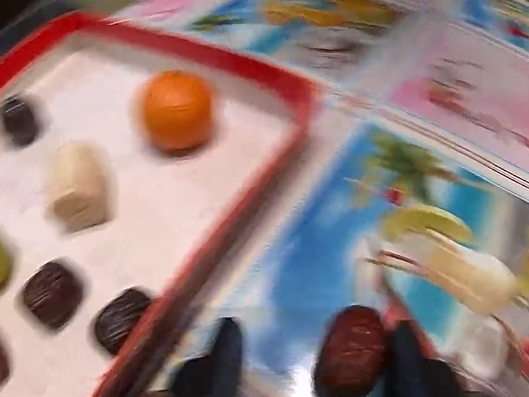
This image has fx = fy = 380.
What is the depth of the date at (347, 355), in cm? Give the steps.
Physical span: about 2.0 cm
Edges: (320, 347), (385, 368)
Span in the image = sqrt((385 - 320)^2 + (368 - 347)^2) = 68 px
Distance = focal length * physical span / span in the image = 380 * 2.0 / 68 = 11.2 cm
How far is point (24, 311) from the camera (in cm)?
11.9
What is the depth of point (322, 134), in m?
0.179
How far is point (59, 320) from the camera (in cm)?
11.5
